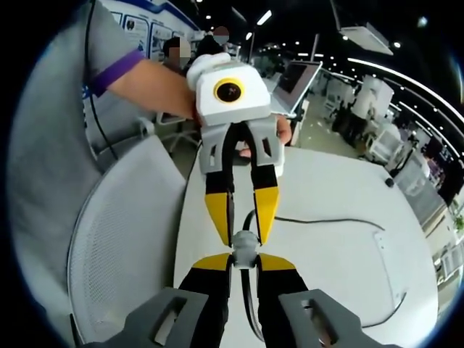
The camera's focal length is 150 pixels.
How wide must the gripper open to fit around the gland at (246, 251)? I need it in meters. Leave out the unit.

0.017

